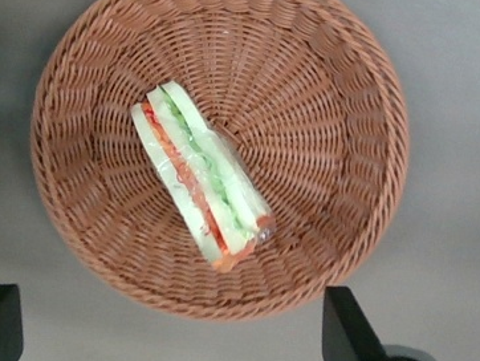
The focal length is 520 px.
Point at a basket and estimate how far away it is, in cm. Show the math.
Location: (329, 69)
Edges: (88, 7), (352, 271)
Size in pixels = √((352 − 88)² + (271 − 7)²) = 373 px
Real size ≈ 29.2 cm
Distance from the camera = focal length × real size ÷ size in pixels = 520 × 29.2 ÷ 373 = 40.7 cm
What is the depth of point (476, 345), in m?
0.493
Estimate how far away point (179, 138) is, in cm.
38.4
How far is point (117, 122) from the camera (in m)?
0.441
